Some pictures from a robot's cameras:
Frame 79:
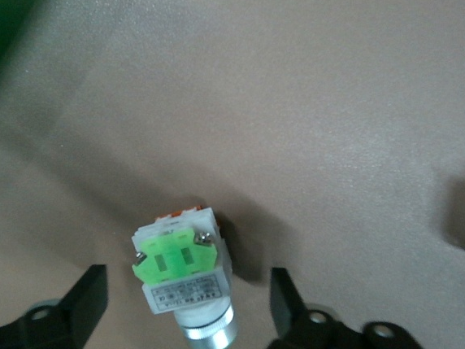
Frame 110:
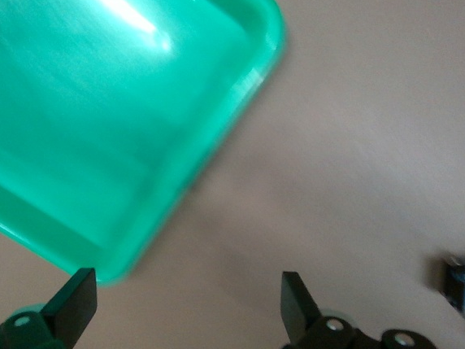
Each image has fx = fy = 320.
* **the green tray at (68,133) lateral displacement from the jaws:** 101 mm left.
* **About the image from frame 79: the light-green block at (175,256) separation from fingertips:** 41 mm.
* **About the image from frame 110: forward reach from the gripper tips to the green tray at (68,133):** 92 mm.
